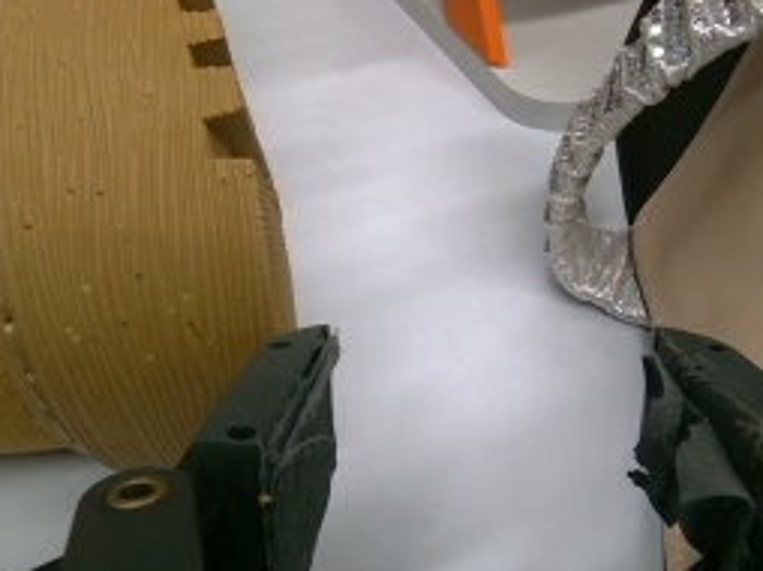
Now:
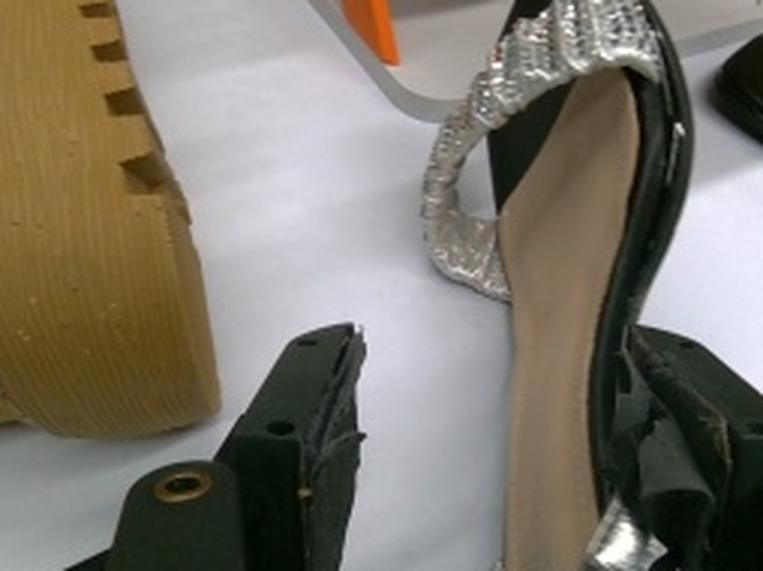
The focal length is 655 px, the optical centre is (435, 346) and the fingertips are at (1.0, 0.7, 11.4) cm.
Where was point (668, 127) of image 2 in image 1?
out of view
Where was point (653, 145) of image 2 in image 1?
out of view
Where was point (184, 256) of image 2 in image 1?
[275, 243]
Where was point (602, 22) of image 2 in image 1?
out of view
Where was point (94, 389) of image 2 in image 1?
[158, 408]
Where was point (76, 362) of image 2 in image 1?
[136, 371]
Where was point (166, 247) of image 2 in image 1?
[256, 225]
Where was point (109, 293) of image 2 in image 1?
[182, 281]
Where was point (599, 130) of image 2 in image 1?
out of view
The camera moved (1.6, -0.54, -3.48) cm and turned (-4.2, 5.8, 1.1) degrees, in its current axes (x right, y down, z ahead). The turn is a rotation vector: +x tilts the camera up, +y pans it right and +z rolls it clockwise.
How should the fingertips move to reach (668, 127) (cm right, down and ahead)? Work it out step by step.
Match in image 1: out of view, so can't triangulate
Depth by eye ~ 16.1 cm
Right of the camera = (x - centre x) * depth / focal length = (668 - 435) * 16.1 / 655 = 5.7 cm
Down from the camera = (y - centre y) * depth / focal length = (127 - 346) * 16.1 / 655 = -5.4 cm
Offset = (right, down, depth) - fingertips = (5.7, -5.4, 16.1) - (1.0, 0.7, 11.4) = (4.7, -6.1, 4.7) cm
Between the fingers? no
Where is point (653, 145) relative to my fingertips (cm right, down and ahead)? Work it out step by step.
Match in image 1: out of view, so can't triangulate
Depth by eye ~ 16.1 cm
Right of the camera = (x - centre x) * depth / focal length = (653 - 435) * 16.1 / 655 = 5.4 cm
Down from the camera = (y - centre y) * depth / focal length = (145 - 346) * 16.1 / 655 = -4.9 cm
Offset = (right, down, depth) - fingertips = (5.4, -4.9, 16.1) - (1.0, 0.7, 11.4) = (4.4, -5.6, 4.7) cm
Between the fingers? no
